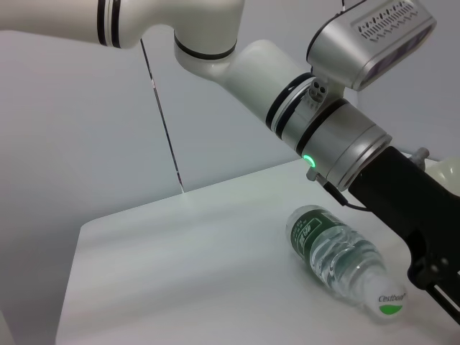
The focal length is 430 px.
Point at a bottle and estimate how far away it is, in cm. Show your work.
Position in the image: (346, 261)
Edge pixels: (328, 287), (364, 239)
Apparent size = sqrt((364 - 328)^2 + (287 - 239)^2) = 60 px
True size: about 5.5 cm
Depth = focal length * true size / apparent size = 430 * 5.5 / 60 = 39.4 cm
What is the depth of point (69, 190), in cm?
80.0
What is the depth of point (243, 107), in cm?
85.1
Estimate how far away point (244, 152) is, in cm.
87.4
